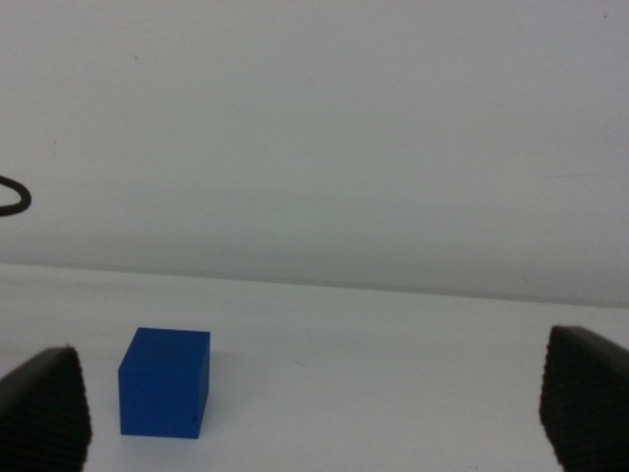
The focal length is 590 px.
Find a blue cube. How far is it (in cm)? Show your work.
Pixel: (165, 366)
Edges: (160, 435), (166, 329)
Span in pixels = sqrt((166 - 160)**2 + (435 - 329)**2) = 106 px
Real span ~ 7.0 cm
Depth = focal length * real span / span in pixels = 590 * 7.0 / 106 = 39.0 cm
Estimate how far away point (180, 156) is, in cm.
61.4
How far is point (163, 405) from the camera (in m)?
0.377
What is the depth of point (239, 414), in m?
0.412
